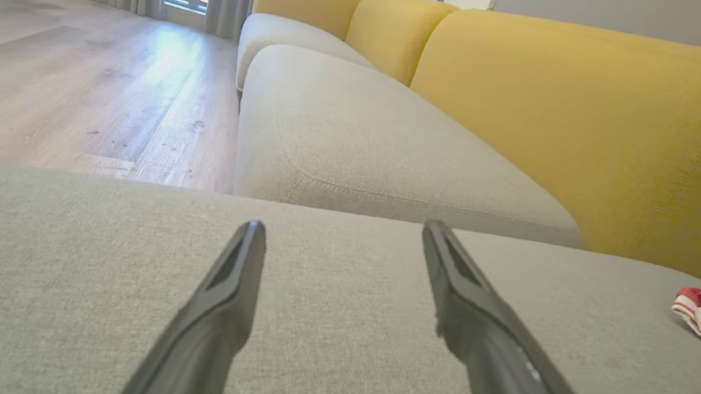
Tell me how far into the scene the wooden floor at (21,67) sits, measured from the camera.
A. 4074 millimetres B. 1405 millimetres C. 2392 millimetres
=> B. 1405 millimetres
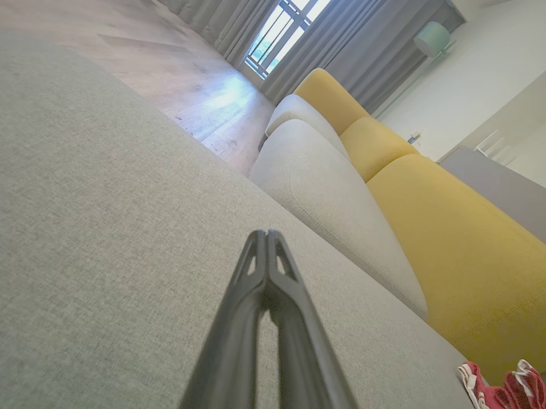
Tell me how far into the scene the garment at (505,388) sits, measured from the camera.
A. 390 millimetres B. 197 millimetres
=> A. 390 millimetres
